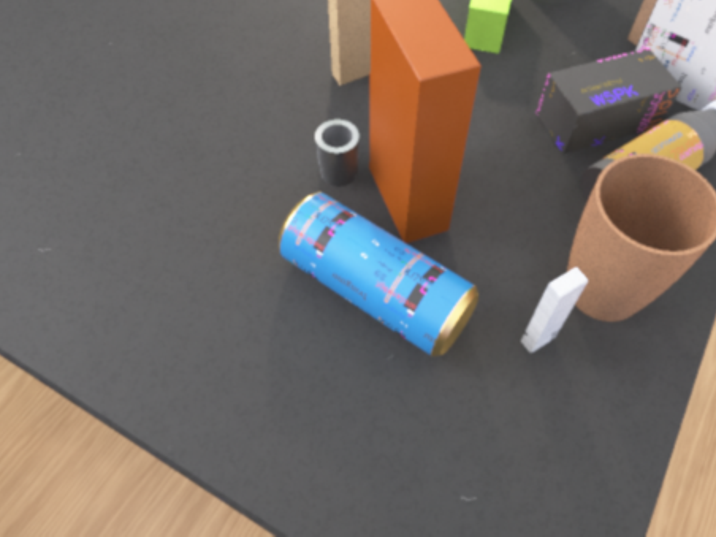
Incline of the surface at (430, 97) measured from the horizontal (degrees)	90
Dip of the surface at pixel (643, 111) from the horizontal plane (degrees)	90
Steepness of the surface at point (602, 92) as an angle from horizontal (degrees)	0
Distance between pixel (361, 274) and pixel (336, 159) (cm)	10.7
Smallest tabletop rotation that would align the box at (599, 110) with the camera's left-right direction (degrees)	19
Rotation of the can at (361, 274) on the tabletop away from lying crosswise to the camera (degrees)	37
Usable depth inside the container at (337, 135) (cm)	3.7
